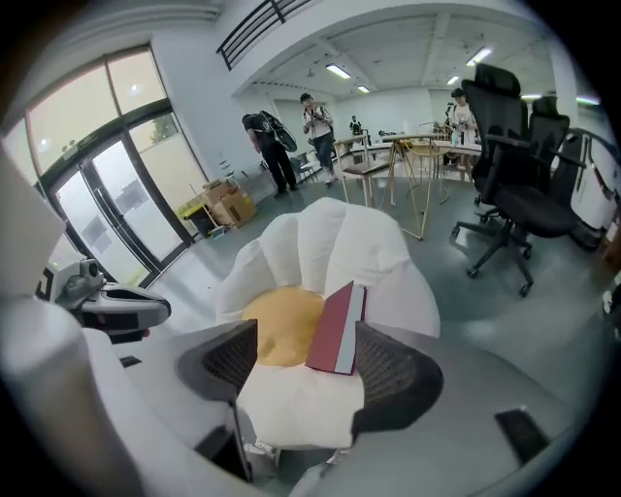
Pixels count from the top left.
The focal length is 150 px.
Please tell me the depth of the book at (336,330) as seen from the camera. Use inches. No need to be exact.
12 in from the camera.
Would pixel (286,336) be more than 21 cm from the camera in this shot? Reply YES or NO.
YES.
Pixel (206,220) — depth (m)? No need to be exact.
It's about 2.21 m away.
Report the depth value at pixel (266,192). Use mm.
About 3033 mm.
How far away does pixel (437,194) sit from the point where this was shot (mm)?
About 1271 mm.
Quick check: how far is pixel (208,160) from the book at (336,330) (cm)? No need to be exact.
Roughly 317 cm.
